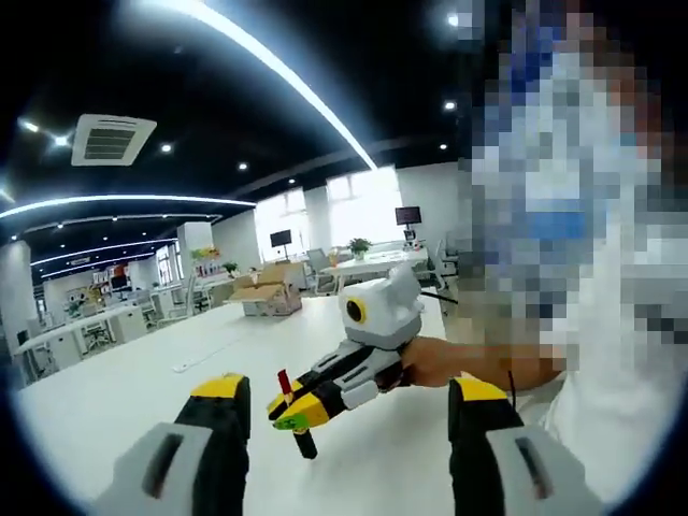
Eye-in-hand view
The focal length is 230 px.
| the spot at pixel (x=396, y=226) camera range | 4.71m |
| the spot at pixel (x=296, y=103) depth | 2.34m |
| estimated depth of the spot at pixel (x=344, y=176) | 4.95m |
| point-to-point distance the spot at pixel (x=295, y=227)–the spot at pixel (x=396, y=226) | 2.48m |
